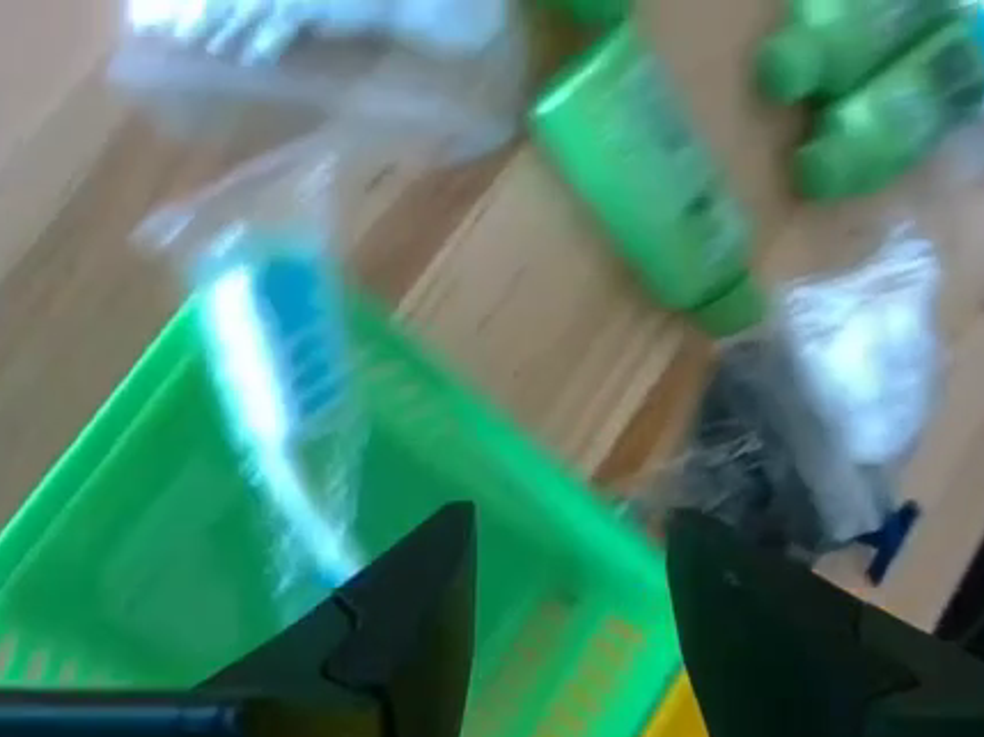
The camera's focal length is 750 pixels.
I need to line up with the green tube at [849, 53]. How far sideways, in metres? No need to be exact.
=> right 0.10 m
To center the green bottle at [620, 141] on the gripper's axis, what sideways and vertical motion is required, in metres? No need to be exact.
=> right 0.02 m; up 0.06 m
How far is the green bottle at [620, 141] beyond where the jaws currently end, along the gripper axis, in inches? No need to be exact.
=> roughly 5 in
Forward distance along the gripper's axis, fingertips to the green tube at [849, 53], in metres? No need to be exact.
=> roughly 0.17 m
